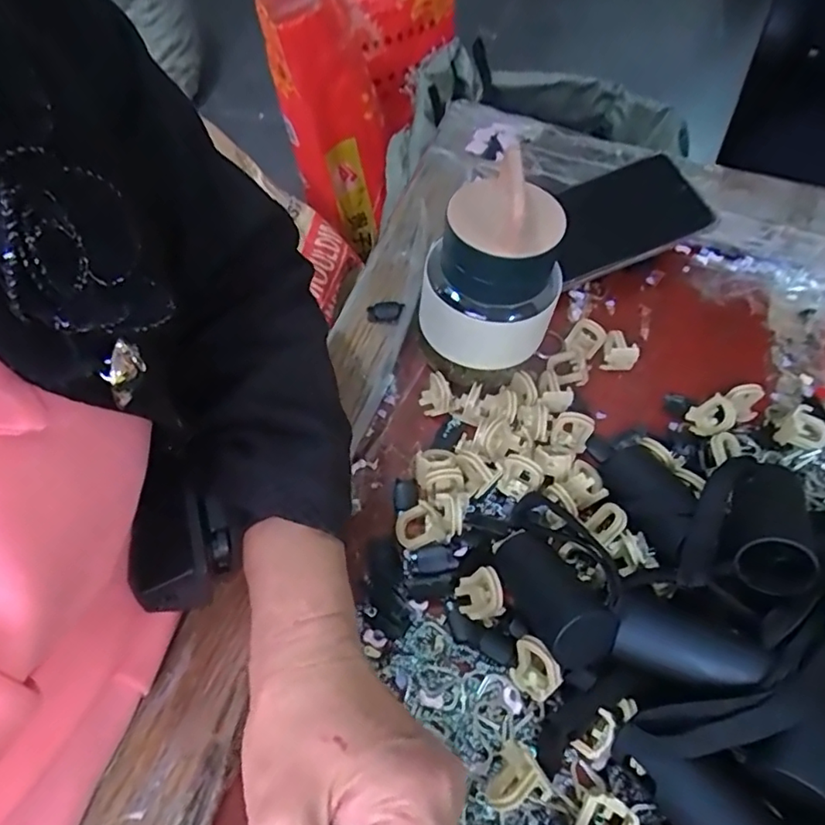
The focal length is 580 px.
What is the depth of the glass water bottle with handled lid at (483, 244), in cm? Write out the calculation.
Opposite edges: (518, 144), (438, 354)
True size ≈ 12.4 cm
Size in pixels = √((518 - 438)² + (354 - 144)²) = 225 px
Depth = focal length × true size / size in pixels = 580 × 12.4 / 225 = 32.0 cm
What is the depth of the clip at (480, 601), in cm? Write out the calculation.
Opposite edges: (486, 566), (486, 627)
True size ≈ 3.0 cm
Size in pixels = 627 - 566 = 61 px
Depth = focal length × true size / size in pixels = 580 × 3.0 / 61 = 28.5 cm
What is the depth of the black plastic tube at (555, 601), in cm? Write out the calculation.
Opposite edges: (503, 541), (605, 657)
True size ≈ 7.2 cm
Size in pixels = √((605 - 503)² + (657 - 541)²) = 154 px
Depth = focal length × true size / size in pixels = 580 × 7.2 / 154 = 27.1 cm
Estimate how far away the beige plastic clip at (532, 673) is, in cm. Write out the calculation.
Opposite edges: (516, 642), (558, 687)
True size ≈ 2.8 cm
Size in pixels = √((558 - 516)² + (687 - 642)²) = 62 px
Depth = focal length × true size / size in pixels = 580 × 2.8 / 62 = 26.2 cm
